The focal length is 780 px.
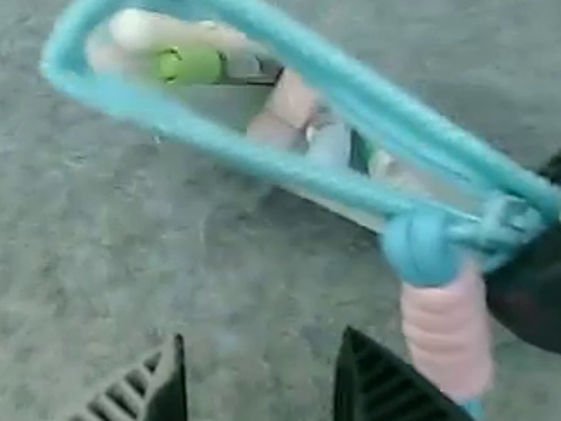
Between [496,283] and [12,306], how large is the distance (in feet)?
0.571

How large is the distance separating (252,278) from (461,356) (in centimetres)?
12.8

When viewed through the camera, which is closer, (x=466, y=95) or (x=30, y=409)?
(x=30, y=409)

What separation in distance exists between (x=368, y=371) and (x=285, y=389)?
0.405 ft

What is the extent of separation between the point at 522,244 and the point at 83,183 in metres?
0.194

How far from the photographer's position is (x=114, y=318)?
0.832 feet

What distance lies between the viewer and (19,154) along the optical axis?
0.992ft

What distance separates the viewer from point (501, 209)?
13.6 centimetres

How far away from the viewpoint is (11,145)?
305 mm

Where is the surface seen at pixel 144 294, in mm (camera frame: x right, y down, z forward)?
(-46, 28, 260)

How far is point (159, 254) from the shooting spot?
0.270 meters

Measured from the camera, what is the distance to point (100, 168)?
0.976ft

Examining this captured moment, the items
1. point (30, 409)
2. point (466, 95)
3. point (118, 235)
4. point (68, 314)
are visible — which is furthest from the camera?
point (466, 95)

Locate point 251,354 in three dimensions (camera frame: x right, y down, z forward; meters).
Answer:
(-0.009, 0.046, 0.245)

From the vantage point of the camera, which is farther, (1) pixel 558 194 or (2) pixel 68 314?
(2) pixel 68 314

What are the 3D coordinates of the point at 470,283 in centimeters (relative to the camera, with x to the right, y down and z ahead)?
(3.3, 1.3, 13.7)

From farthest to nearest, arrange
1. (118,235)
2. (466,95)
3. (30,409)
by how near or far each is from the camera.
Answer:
(466,95), (118,235), (30,409)

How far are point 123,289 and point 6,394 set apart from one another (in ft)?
0.162

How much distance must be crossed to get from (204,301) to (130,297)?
25 mm

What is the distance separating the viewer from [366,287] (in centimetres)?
26.1

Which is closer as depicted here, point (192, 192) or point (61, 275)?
point (61, 275)

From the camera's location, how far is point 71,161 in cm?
30.0

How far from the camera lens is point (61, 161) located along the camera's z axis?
30.0 centimetres
